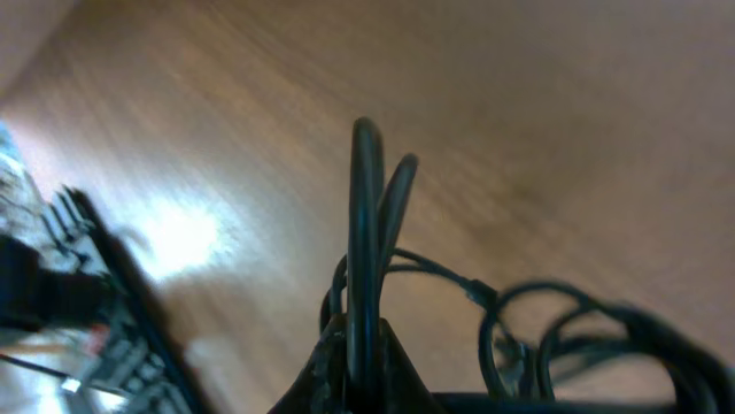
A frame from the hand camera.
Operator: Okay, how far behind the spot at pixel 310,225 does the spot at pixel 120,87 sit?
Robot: 18.0 centimeters
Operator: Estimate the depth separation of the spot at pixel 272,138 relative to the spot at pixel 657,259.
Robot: 16.0 centimeters
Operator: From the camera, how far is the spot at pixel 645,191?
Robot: 30.1 centimeters
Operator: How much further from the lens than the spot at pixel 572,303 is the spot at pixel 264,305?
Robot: 9.3 centimeters
